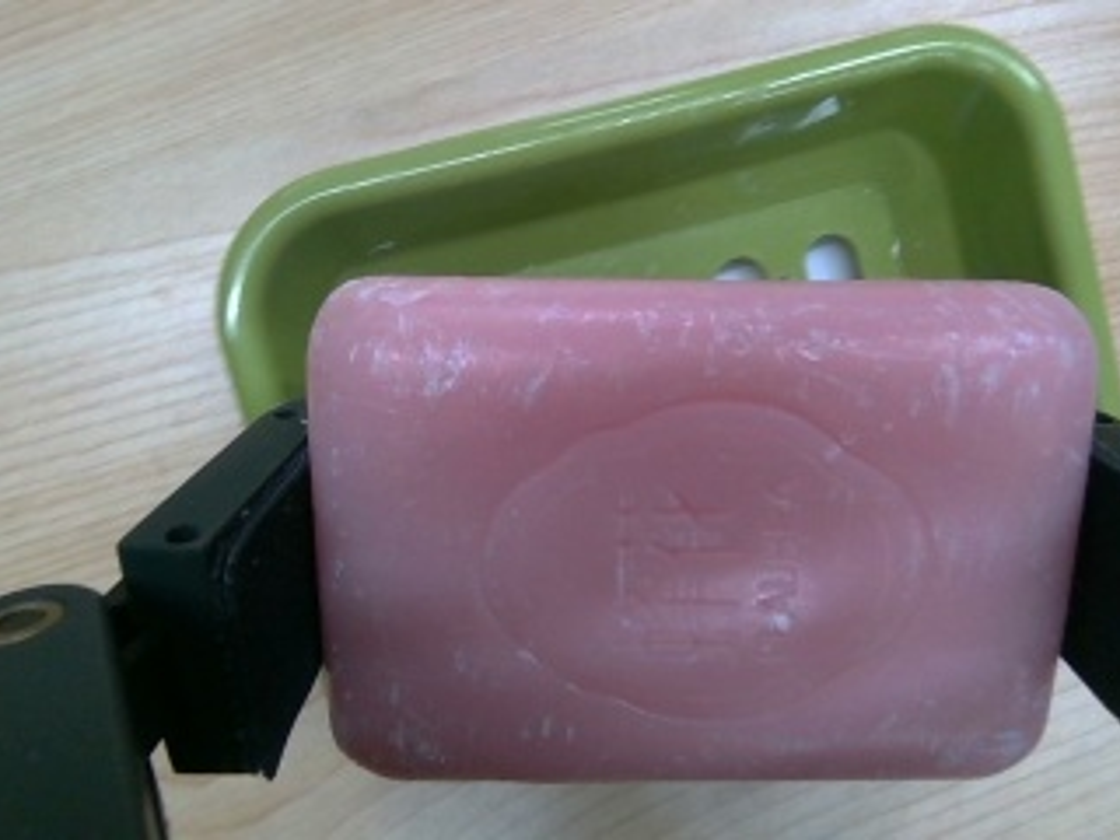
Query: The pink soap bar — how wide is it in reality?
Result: 0.05 m.
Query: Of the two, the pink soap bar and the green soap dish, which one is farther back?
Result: The green soap dish.
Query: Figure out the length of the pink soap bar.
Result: 0.08 m.
